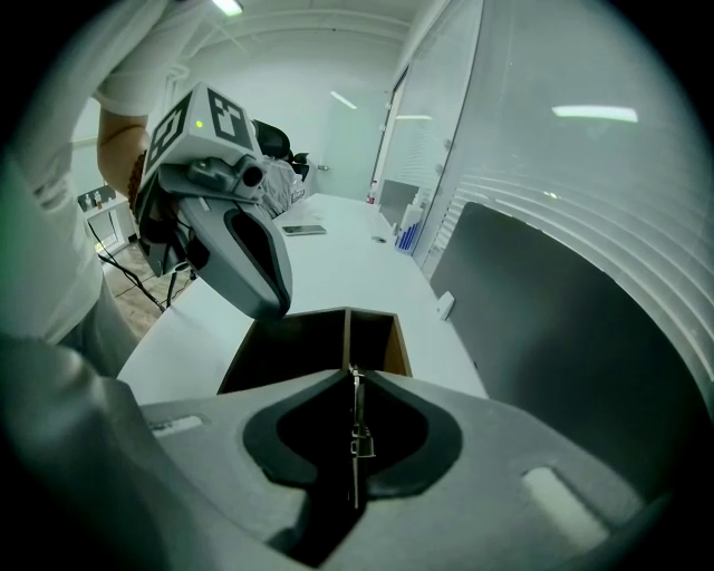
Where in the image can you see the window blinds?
(524,134)

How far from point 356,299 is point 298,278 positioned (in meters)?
0.15

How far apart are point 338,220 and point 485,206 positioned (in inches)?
26.29

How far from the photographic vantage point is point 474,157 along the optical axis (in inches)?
12.04

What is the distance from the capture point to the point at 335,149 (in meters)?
1.97

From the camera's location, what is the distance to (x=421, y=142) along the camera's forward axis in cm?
60.9

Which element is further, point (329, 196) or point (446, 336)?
point (329, 196)

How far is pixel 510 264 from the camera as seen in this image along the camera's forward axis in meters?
0.20

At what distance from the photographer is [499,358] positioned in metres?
0.19

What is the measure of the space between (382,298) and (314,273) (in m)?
0.18

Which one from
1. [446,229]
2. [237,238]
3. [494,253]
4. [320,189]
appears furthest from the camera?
[320,189]

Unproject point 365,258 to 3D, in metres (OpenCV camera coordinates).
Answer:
(0.020, -0.088, 0.522)

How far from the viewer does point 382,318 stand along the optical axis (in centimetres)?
17.9

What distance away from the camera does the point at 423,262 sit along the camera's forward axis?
0.52 meters

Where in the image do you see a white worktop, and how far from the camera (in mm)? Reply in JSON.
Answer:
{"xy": [324, 265], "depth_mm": 445}

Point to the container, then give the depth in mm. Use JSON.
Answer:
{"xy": [388, 335], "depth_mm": 187}

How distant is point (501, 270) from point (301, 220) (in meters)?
0.74

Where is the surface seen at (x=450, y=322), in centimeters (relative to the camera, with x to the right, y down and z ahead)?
(20.1, 8.1, 34.0)

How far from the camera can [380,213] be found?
111.3 cm

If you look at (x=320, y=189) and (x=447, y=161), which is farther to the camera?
(x=320, y=189)
